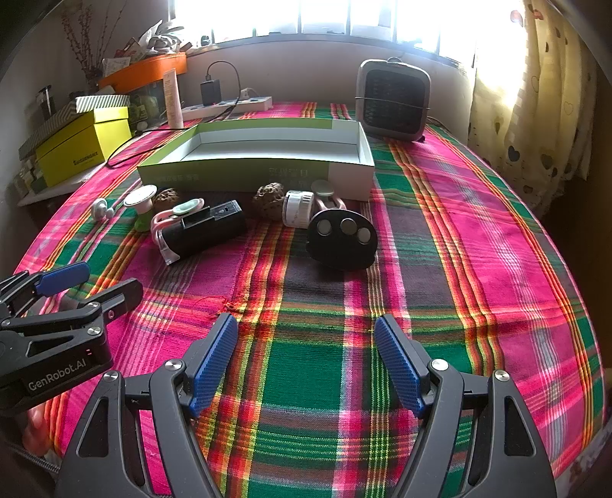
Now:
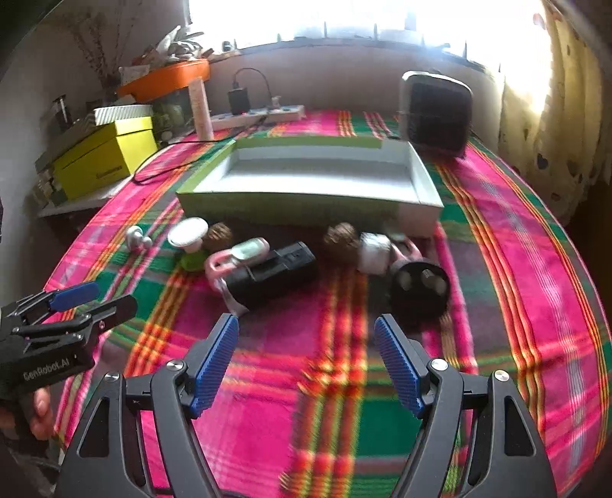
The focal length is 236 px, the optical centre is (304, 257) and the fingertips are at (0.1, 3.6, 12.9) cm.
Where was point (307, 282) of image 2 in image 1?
[236, 234]
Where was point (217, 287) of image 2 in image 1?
[156, 239]
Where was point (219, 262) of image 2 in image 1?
[162, 218]
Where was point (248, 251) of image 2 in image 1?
[186, 207]
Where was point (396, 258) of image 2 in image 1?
[318, 210]
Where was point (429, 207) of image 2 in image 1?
[360, 166]
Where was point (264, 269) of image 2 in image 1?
[195, 221]
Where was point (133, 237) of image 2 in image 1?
[98, 208]
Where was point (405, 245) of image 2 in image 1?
[332, 201]
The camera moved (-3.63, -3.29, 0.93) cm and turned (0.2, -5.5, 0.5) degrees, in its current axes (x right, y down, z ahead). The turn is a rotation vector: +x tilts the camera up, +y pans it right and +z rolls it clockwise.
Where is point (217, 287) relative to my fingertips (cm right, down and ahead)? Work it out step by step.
Same point in image 1: (156, 239)
Lens distortion: too large to triangulate
Estimated depth: about 15.5 cm
Right of the camera: about -6.1 cm
Down from the camera: about 2.1 cm
Offset = (right, down, depth) - fingertips = (-6.1, 2.1, 15.5) - (0.1, 3.6, 12.9) = (-6.2, -1.5, 2.6) cm
Between the fingers? no
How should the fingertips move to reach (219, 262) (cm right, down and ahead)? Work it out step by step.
Same point in image 1: (162, 218)
Lens distortion: too large to triangulate
Estimated depth: about 16.1 cm
Right of the camera: about -6.1 cm
Down from the camera: about 0.4 cm
Offset = (right, down, depth) - fingertips = (-6.1, 0.4, 16.1) - (0.1, 3.6, 12.9) = (-6.2, -3.2, 3.2) cm
Between the fingers? no
